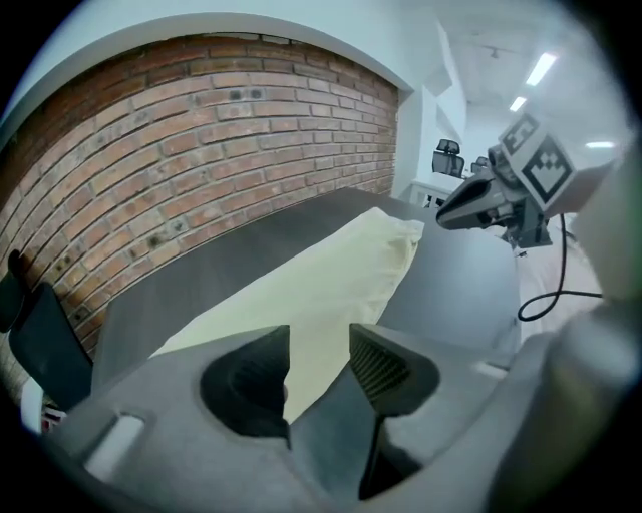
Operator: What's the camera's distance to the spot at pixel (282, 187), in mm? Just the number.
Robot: 570
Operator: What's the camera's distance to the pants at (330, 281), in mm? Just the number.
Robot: 289
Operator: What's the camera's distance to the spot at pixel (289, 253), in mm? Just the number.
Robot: 372
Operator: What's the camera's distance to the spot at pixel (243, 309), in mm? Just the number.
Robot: 248
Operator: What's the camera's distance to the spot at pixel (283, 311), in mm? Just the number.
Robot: 243
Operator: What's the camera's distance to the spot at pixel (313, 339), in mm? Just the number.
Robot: 202
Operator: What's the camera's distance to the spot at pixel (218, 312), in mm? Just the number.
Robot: 243
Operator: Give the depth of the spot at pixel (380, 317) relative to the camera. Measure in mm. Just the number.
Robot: 220
